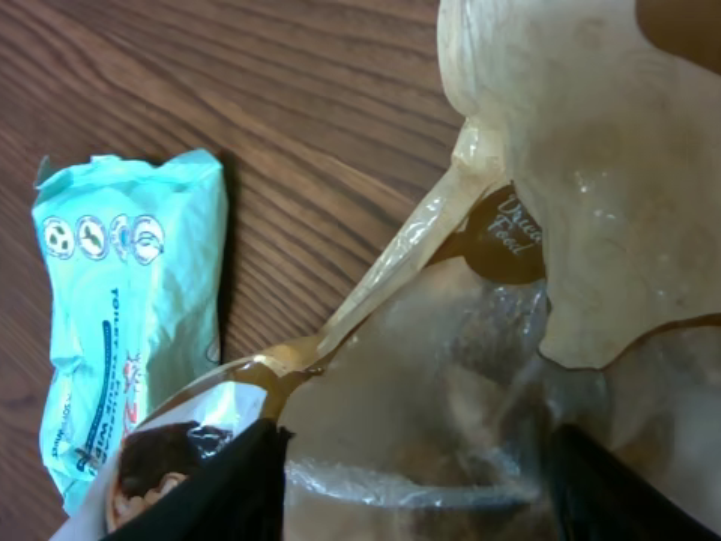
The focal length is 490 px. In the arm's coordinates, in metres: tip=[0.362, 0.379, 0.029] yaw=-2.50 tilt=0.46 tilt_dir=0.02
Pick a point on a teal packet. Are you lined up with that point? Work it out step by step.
Teal packet: at (128, 215)
Spot straight below the gripper: (437, 436)
Offset right in the image ≈ -0.107 m
Offset up in the image ≈ 0.042 m
Image right, in the arm's axes = (cos(yaw), sin(yaw)) = (cos(-2.50), sin(-2.50)) = (-0.801, -0.598)
Image up, in the arm's axes = (-sin(yaw), cos(yaw)) = (0.598, -0.801)
Move = offset right × image right + offset up × image up = -0.107 × (-0.801, -0.598) + 0.042 × (0.598, -0.801) = (0.111, 0.030) m
Target = tip + move = (0.362, 0.379) + (0.111, 0.030) = (0.473, 0.409) m
Distance to move = √(0.111² + 0.030²) = 0.115 m
Lined up (within 0.02 m)? 0.115 ≥ 0.02, so no
